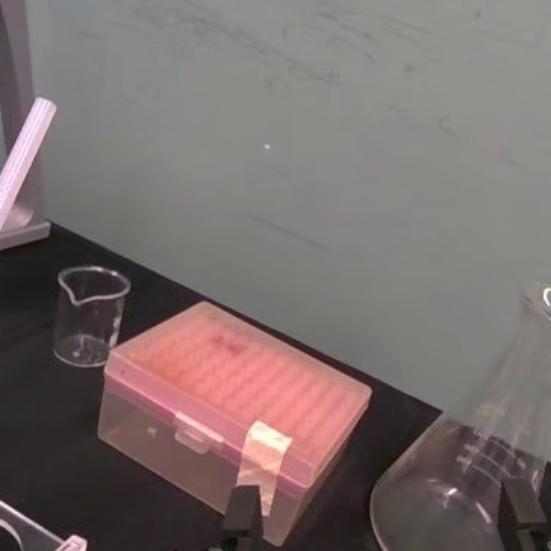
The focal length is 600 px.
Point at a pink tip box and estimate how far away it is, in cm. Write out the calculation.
Location: (200, 380)
Endpoints: (177, 484), (266, 335)
Span in pixels = sqrt((266 - 177)^2 + (484 - 335)^2) = 174 px
Actual span ≈ 9.3 cm
Distance = focal length * actual span / span in pixels = 600 * 9.3 / 174 = 32.1 cm
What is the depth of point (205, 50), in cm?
68.7
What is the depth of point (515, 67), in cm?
58.8
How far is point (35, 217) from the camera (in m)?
0.455
